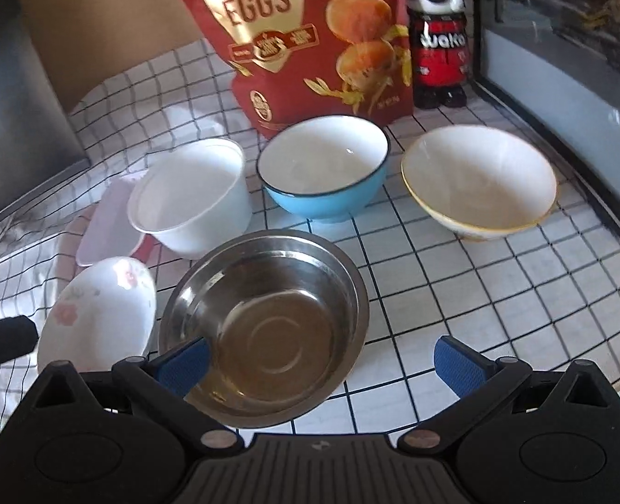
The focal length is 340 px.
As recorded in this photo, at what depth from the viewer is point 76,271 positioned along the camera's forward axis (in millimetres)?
400

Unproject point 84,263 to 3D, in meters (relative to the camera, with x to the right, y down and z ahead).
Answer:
(-0.290, 0.015, 0.376)

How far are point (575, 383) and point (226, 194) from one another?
1.016 ft

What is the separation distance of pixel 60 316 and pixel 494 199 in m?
0.526

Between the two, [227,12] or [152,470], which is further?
[227,12]

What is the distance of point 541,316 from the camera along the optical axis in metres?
0.247

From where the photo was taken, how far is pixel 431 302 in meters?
0.285

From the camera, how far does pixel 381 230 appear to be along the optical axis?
351 mm

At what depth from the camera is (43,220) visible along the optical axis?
53.7cm

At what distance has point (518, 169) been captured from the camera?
0.302 meters

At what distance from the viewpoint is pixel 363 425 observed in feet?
0.760

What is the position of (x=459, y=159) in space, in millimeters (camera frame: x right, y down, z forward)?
(160, -100, 337)

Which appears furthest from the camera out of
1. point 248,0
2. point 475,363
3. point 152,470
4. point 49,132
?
point 49,132

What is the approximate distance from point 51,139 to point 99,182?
13.6cm

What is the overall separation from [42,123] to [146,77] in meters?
0.192

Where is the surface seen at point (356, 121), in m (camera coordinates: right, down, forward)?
(0.051, -0.147, 0.368)

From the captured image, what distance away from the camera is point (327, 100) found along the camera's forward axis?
1.371 feet

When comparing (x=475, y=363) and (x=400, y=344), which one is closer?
(x=475, y=363)

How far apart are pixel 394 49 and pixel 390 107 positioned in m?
0.089

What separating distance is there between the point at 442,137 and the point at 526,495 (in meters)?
0.353

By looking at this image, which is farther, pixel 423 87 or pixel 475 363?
pixel 423 87

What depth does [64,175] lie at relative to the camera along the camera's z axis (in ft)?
1.438

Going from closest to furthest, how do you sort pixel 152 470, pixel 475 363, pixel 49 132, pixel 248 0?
pixel 152 470 → pixel 475 363 → pixel 248 0 → pixel 49 132
